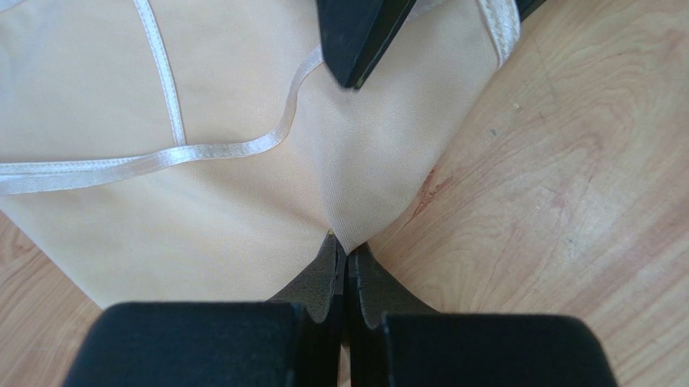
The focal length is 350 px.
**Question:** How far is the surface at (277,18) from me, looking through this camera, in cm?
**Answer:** about 17.6 cm

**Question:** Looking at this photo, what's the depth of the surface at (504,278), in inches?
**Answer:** about 5.8 in

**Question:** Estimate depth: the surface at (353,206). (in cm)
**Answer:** about 14.7 cm

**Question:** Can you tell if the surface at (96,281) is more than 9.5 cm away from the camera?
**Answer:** yes

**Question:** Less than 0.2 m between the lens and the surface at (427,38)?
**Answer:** yes

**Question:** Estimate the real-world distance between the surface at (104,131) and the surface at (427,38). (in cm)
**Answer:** about 18.6 cm

